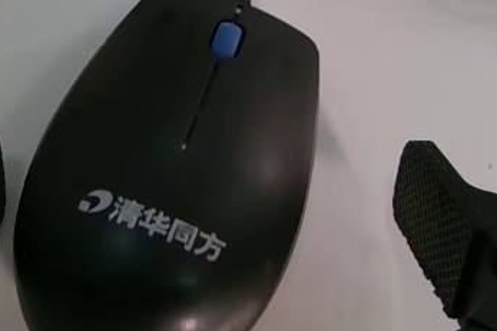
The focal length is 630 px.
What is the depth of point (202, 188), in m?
0.136
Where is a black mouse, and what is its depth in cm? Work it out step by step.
Pixel: (169, 171)
Edge pixels: (38, 147), (292, 244)
Span in pixels = √((292 - 38)² + (244 - 147)²) = 272 px
Real span ≈ 6.3 cm
Distance = focal length × real span / span in pixels = 630 × 6.3 / 272 = 14.6 cm
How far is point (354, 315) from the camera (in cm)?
16.9
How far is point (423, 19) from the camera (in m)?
0.221
